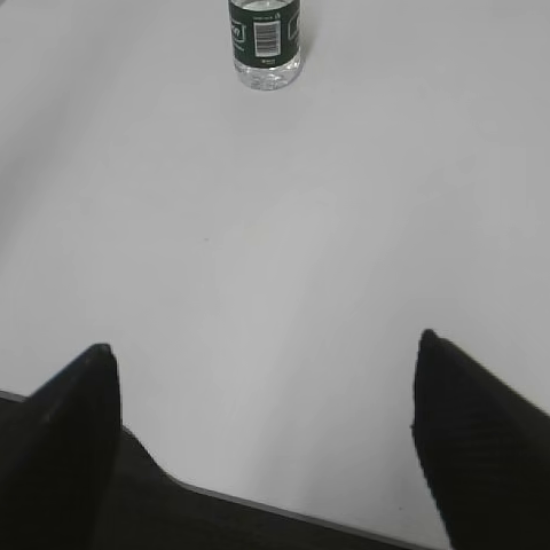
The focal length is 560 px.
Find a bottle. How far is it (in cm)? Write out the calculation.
Location: (265, 25)
Edges: (234, 45), (299, 43)
Apparent size = √((299 − 234)² + (45 − 43)²) = 65 px
Actual size ≈ 5.3 cm
Distance from the camera = focal length × actual size / apparent size = 560 × 5.3 / 65 = 45.7 cm
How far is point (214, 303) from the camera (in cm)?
35.4
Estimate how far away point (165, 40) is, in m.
0.52
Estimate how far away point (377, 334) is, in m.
0.34
